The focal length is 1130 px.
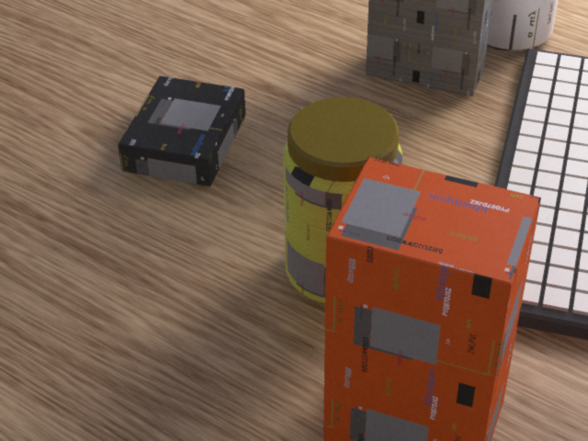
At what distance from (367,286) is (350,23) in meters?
0.475

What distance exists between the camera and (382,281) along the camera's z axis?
562 mm

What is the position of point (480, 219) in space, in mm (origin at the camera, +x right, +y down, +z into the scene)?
(92, -1, 564)

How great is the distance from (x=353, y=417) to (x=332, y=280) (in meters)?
0.107

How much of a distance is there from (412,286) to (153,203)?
316 millimetres

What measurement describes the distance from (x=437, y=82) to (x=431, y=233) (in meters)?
0.383

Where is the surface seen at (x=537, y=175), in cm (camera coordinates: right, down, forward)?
(17.6, -3.3, 82.2)

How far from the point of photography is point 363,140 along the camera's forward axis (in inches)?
26.78

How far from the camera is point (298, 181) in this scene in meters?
0.685

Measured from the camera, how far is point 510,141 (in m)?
0.851

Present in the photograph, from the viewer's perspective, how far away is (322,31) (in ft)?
3.236

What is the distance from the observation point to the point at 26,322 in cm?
74.0

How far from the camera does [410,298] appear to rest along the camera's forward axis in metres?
0.562

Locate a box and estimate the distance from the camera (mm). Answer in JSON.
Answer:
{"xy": [423, 305], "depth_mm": 562}

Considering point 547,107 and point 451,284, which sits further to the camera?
point 547,107

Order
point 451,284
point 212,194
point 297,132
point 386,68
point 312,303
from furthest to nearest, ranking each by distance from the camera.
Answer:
point 386,68, point 212,194, point 312,303, point 297,132, point 451,284

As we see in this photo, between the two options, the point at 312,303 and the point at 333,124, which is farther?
the point at 312,303

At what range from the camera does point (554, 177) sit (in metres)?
0.815
